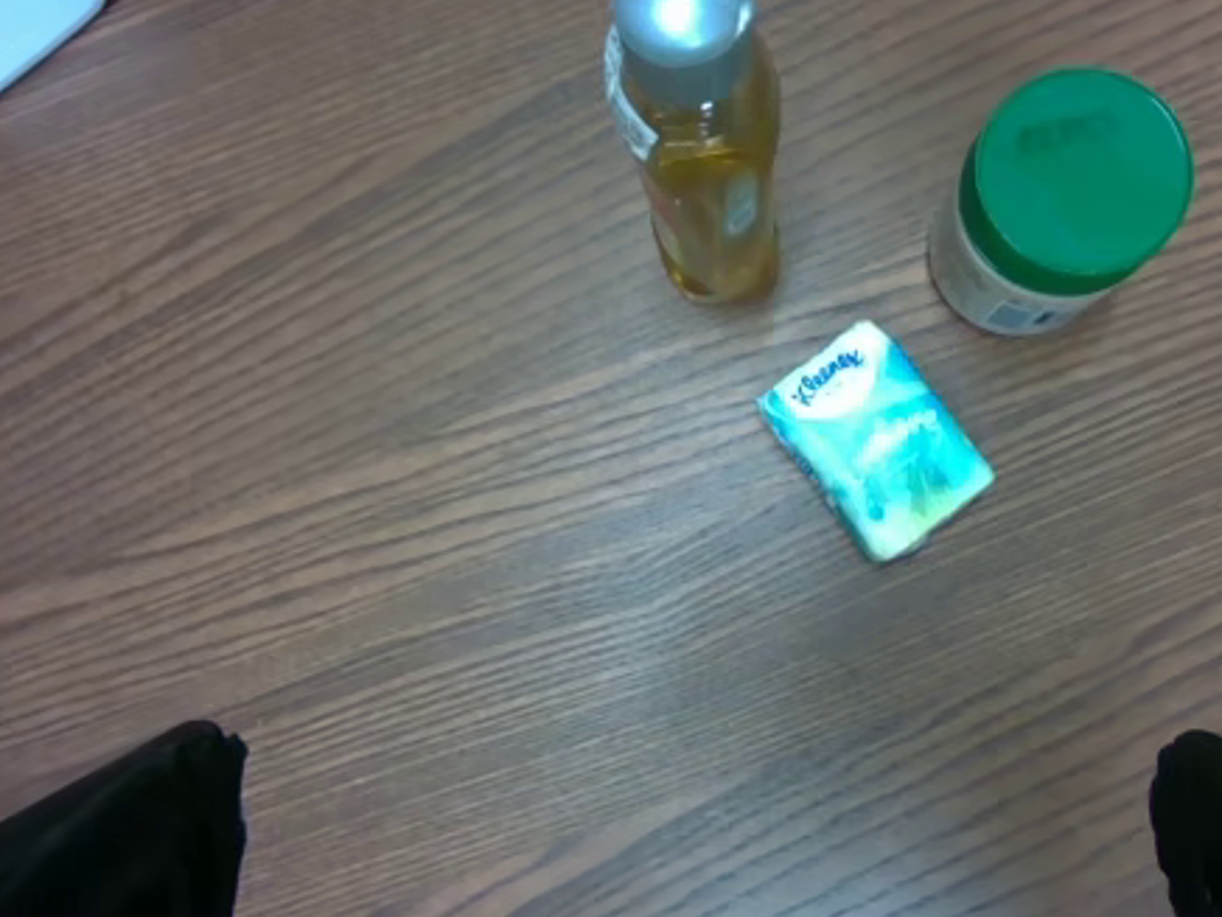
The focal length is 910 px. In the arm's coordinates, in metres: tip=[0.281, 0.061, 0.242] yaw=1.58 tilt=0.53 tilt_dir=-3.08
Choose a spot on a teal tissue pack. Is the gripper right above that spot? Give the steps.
Teal tissue pack: at (861, 422)
Spot straight below the gripper: (743, 605)
Error right in the picture ≈ 0.042 m
Error up in the picture ≈ 0.066 m
Picture right, in the arm's axes = (cos(yaw), sin(yaw)) = (cos(1.58), sin(1.58)) = (-0.009, 1.000)
Picture up, in the arm's axes = (-sin(yaw), cos(yaw)) = (-1.000, -0.009)
Move = error right × picture right + error up × picture up = 0.042 × (-0.009, 1.000) + 0.066 × (-1.000, -0.009) = (-0.066, 0.041) m
New position = tip + move = (0.281, 0.061) + (-0.066, 0.041) = (0.215, 0.102) m
Distance to move = √((-0.066)² + 0.041²) = 0.078 m
Lined up (within 0.02 m)? 0.078 ≥ 0.02, so no
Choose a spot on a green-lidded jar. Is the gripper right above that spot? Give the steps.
Green-lidded jar: at (1060, 217)
Spot straight below the gripper: (743, 605)
Error right in the picture ≈ 0.094 m
Error up in the picture ≈ 0.120 m
Picture right, in the arm's axes = (cos(yaw), sin(yaw)) = (cos(1.58), sin(1.58)) = (-0.009, 1.000)
Picture up, in the arm's axes = (-sin(yaw), cos(yaw)) = (-1.000, -0.009)
Move = error right × picture right + error up × picture up = 0.094 × (-0.009, 1.000) + 0.120 × (-1.000, -0.009) = (-0.121, 0.093) m
New position = tip + move = (0.281, 0.061) + (-0.121, 0.093) = (0.160, 0.154) m
Distance to move = √((-0.121)² + 0.093²) = 0.153 m
Lined up (within 0.02 m)? 0.153 ≥ 0.02, so no
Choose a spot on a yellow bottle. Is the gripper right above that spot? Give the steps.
Yellow bottle: at (688, 63)
Spot straight below the gripper: (743, 605)
Error right in the picture ≈ -0.012 m
Error up in the picture ≈ 0.130 m
Picture right, in the arm's axes = (cos(yaw), sin(yaw)) = (cos(1.58), sin(1.58)) = (-0.009, 1.000)
Picture up, in the arm's axes = (-sin(yaw), cos(yaw)) = (-1.000, -0.009)
Move = error right × picture right + error up × picture up = -0.012 × (-0.009, 1.000) + 0.130 × (-1.000, -0.009) = (-0.130, -0.013) m
New position = tip + move = (0.281, 0.061) + (-0.130, -0.013) = (0.151, 0.048) m
Distance to move = √((-0.130)² + (-0.013)²) = 0.131 m
Lined up (within 0.02 m)? 0.131 ≥ 0.02, so no
